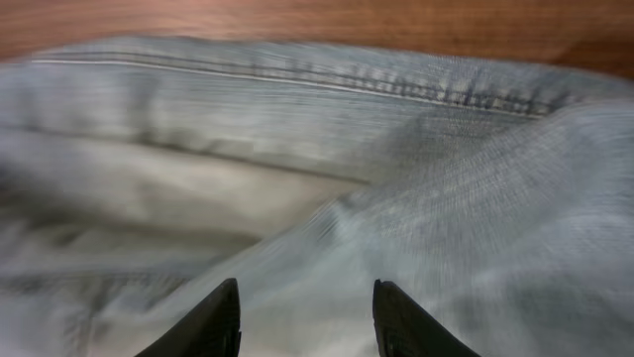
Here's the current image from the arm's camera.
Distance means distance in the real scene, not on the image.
From the spot at pixel (227, 232) to the spot at pixel (457, 15) it is 16.7 centimeters.
The spot at pixel (227, 232) and the spot at pixel (326, 116) differ in depth, and the closer of them is the spot at pixel (326, 116).
Relative to the camera, the spot at pixel (261, 174) sits at a depth of 18.6 centimeters.
The range from the camera to the spot at pixel (457, 15) is 13.9 centimeters.
From the lens, the spot at pixel (481, 150) is about 14.7 centimeters away.
The spot at pixel (261, 174) and the spot at pixel (555, 174) sit about 14.2 centimeters from each other.
